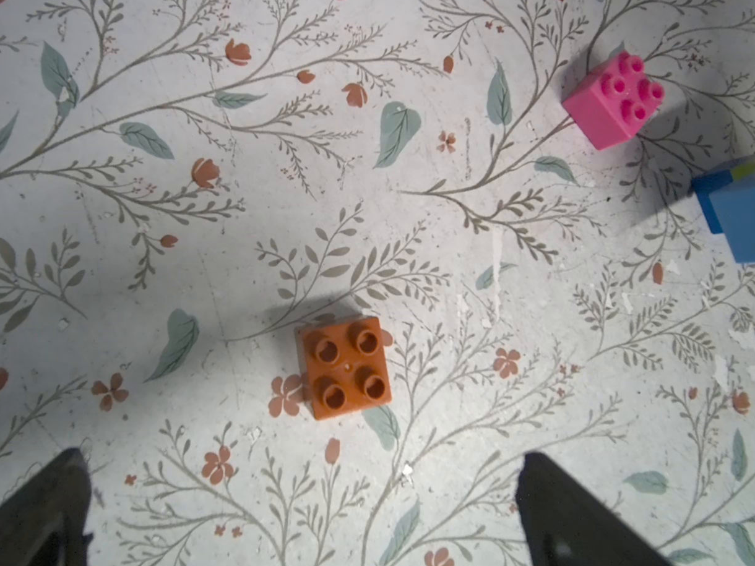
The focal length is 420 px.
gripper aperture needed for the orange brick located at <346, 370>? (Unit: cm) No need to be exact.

3 centimetres wide.

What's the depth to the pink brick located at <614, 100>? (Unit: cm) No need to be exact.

I'd say 20 centimetres.

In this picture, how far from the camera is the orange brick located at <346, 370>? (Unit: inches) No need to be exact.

6 inches, roughly.

